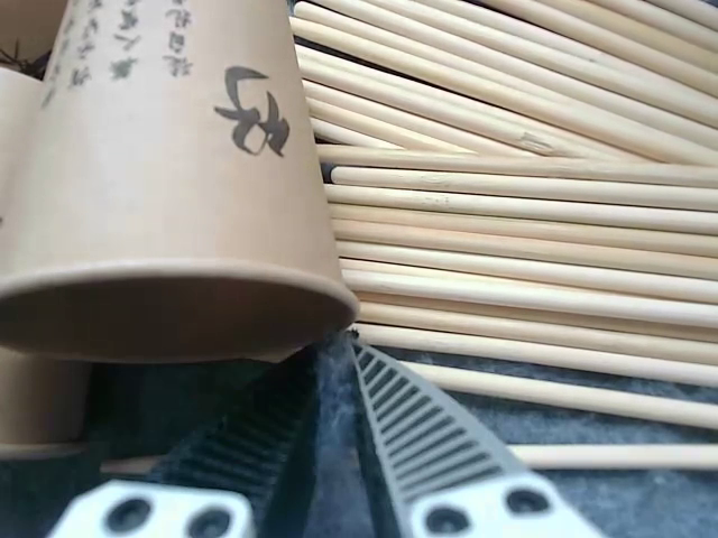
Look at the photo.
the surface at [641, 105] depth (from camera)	5 inches
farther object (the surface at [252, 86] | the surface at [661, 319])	the surface at [661, 319]
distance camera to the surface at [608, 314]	5 inches
